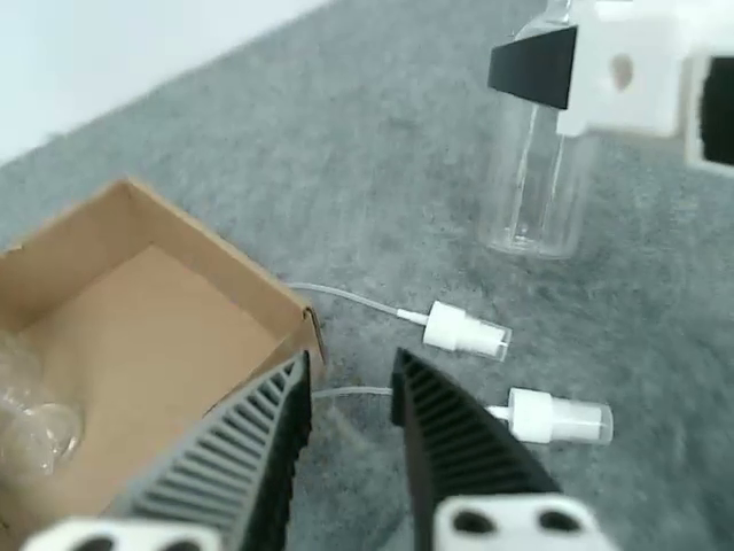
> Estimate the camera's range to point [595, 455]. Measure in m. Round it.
0.26 m
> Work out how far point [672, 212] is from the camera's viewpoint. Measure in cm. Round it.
34 cm
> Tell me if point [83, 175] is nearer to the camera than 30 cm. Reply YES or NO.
NO
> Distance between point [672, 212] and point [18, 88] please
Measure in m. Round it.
0.49 m
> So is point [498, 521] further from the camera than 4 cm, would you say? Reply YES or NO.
YES
